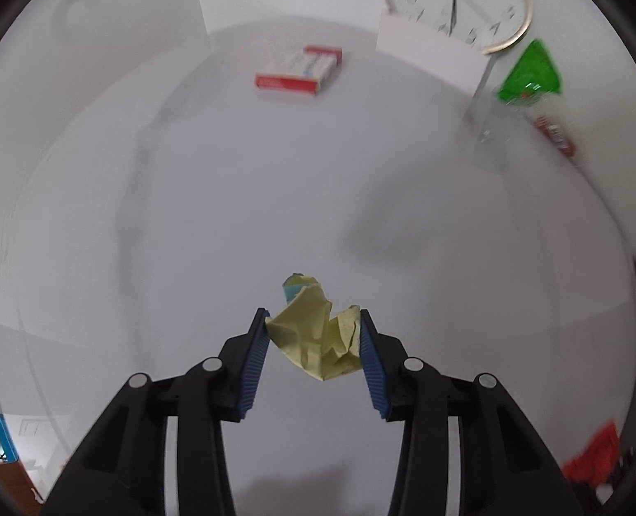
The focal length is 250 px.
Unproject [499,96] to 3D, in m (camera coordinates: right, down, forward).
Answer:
(0.331, -0.290, 0.294)

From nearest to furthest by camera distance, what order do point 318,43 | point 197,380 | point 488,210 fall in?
point 197,380 < point 488,210 < point 318,43

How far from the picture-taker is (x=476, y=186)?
21.3 centimetres

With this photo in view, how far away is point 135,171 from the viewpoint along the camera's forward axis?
218 mm

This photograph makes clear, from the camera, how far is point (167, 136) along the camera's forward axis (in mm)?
237

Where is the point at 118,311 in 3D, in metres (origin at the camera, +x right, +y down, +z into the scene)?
(-0.169, 0.046, 0.161)

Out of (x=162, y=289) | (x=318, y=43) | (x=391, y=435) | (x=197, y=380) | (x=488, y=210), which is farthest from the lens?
(x=318, y=43)

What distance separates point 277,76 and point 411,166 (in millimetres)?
193

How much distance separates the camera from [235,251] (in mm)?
183

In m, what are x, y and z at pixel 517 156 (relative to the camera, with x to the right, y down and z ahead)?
(0.271, -0.136, 0.240)

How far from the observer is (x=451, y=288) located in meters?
0.174

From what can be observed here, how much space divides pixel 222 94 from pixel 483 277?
36.4 centimetres

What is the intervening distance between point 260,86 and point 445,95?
10.29 inches

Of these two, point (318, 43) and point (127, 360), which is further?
point (318, 43)

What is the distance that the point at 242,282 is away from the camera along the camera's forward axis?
0.571 feet

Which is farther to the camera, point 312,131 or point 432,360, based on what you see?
point 312,131

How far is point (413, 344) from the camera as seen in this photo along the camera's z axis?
15.9cm

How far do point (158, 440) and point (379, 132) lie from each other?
0.938ft

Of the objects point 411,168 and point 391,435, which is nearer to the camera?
point 391,435

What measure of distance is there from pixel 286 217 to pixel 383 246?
0.078 m

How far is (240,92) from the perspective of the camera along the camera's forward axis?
0.268 metres

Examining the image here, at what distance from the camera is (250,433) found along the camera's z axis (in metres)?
0.134

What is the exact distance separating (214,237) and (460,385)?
18.6 centimetres
